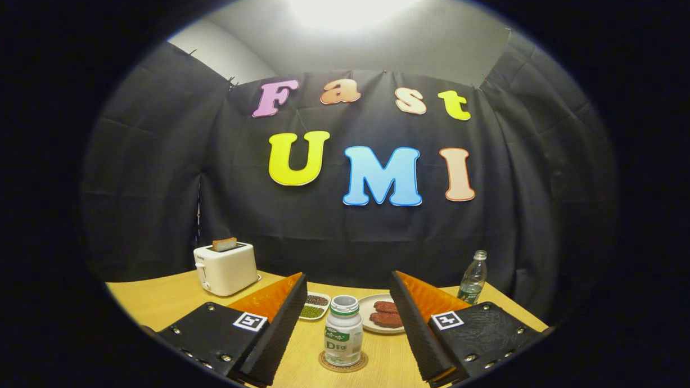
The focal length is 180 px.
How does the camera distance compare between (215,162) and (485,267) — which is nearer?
(485,267)

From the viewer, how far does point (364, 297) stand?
0.444 m

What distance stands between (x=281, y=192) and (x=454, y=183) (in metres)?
0.754

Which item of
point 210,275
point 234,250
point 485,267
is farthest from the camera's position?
point 234,250

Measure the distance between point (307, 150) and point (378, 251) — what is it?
0.582 metres

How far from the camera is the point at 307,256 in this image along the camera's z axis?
0.718m

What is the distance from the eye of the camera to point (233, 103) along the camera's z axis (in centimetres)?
92.4

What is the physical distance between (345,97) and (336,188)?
1.807ft

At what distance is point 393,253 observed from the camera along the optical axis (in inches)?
26.95

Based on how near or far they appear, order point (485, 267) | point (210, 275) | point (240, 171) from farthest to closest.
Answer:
point (240, 171), point (210, 275), point (485, 267)

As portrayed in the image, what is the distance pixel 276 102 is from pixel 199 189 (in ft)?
2.386

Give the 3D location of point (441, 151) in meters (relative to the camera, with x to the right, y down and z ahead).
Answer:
(0.431, -0.225, 0.729)

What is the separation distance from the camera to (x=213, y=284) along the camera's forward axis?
0.342 metres

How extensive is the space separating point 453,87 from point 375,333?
4.378 ft

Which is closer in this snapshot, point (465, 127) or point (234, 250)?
point (234, 250)

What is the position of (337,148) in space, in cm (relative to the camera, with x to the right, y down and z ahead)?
(-3.5, -23.0, 78.2)

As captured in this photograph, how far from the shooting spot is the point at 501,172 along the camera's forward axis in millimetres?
640

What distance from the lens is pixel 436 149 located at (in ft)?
2.411

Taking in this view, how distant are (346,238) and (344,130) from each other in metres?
0.544

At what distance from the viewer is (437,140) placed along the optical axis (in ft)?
2.432

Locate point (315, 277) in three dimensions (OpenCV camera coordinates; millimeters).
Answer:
(-129, 403, 699)

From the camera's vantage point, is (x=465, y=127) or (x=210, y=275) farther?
(x=465, y=127)

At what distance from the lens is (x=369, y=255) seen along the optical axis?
2.277ft
